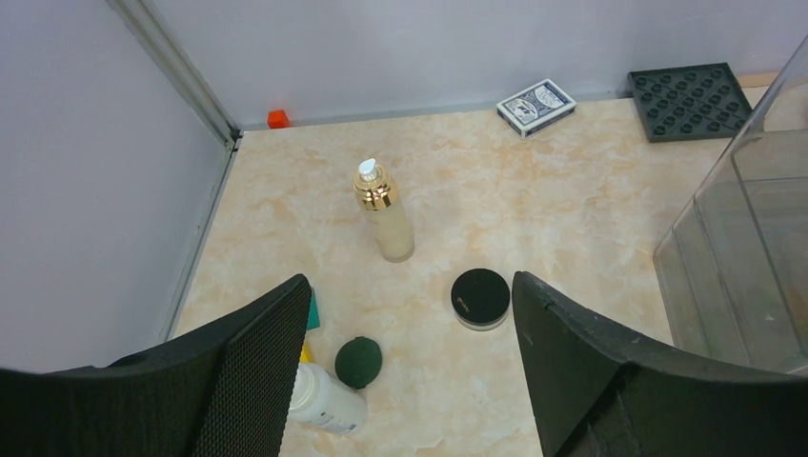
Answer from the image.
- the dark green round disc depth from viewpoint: 435 mm
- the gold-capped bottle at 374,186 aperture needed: 40 mm
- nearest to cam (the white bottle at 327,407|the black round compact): The white bottle
